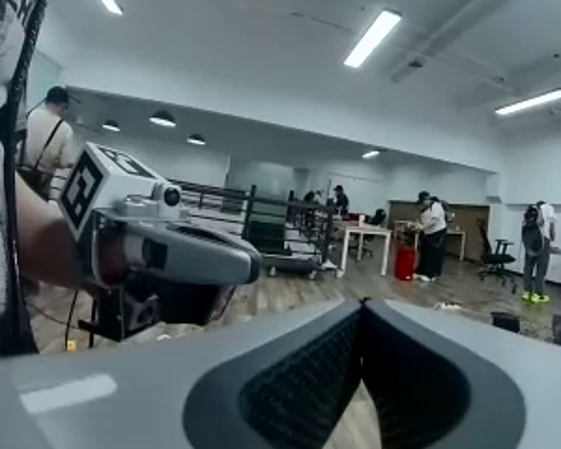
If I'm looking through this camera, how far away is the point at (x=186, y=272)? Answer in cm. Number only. 21.1
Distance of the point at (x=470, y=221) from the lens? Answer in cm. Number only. 538.2
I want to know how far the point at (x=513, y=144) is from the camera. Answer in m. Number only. 4.273
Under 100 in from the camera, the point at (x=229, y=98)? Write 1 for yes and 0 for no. 0
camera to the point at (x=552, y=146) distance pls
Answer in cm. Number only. 336.5
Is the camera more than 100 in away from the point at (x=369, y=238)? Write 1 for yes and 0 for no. 1
